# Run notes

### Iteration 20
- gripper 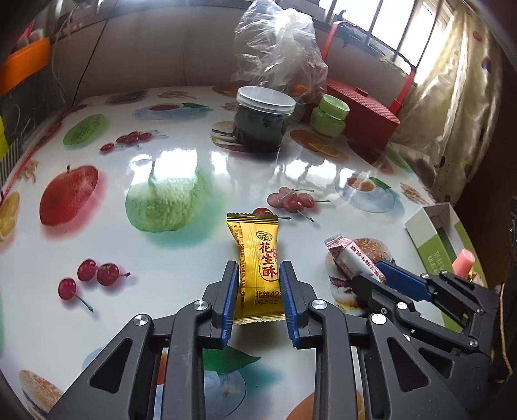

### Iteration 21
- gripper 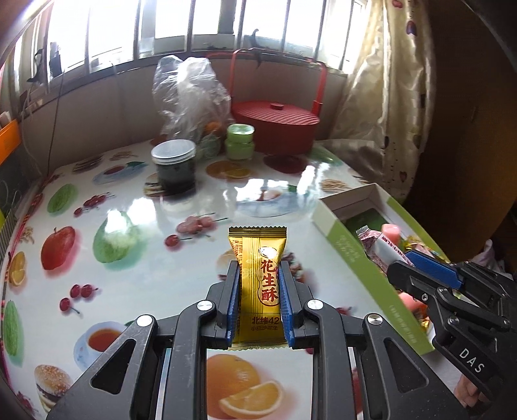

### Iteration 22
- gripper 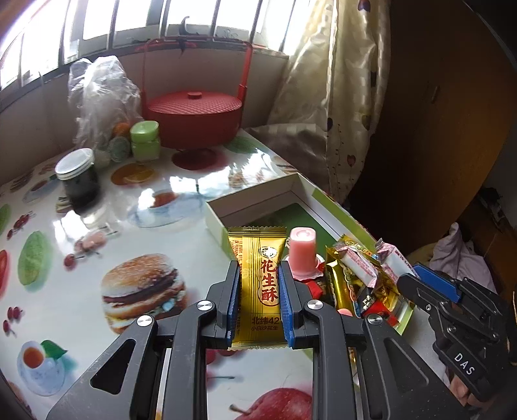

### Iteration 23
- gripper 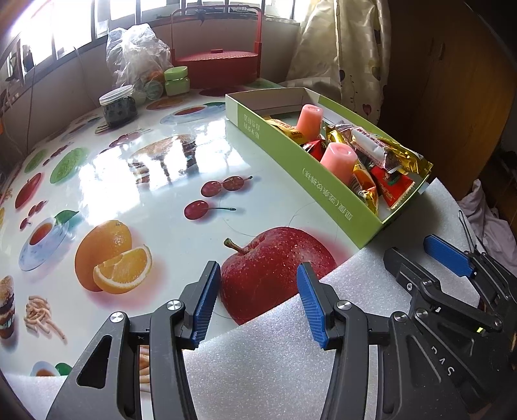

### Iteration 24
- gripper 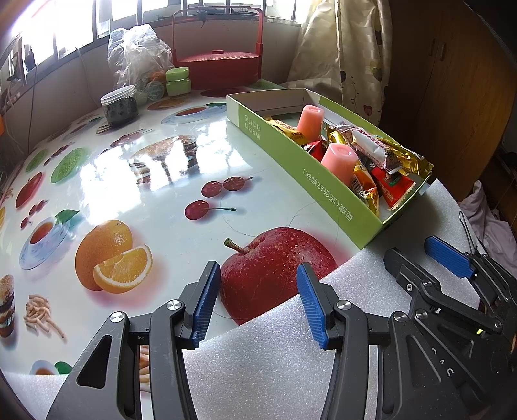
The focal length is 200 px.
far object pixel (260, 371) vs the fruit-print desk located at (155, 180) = The fruit-print desk located at (155, 180)
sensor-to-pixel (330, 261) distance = 13cm
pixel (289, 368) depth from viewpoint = 8cm
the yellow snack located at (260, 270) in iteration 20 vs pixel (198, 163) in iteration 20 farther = Pixel (198, 163) in iteration 20
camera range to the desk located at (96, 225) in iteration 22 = 19cm
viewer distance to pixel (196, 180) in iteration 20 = 18cm
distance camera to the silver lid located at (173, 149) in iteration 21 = 28cm
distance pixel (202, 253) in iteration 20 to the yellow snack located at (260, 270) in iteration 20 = 5cm
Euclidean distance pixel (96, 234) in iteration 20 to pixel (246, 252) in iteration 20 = 12cm
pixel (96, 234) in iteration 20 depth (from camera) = 12cm
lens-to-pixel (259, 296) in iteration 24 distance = 12cm
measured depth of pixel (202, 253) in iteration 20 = 13cm
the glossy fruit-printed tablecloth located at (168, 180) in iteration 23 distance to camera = 18cm
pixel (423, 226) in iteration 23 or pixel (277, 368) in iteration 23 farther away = Pixel (423, 226) in iteration 23
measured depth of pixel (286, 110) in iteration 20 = 20cm
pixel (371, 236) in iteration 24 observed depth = 13cm
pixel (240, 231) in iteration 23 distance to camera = 15cm
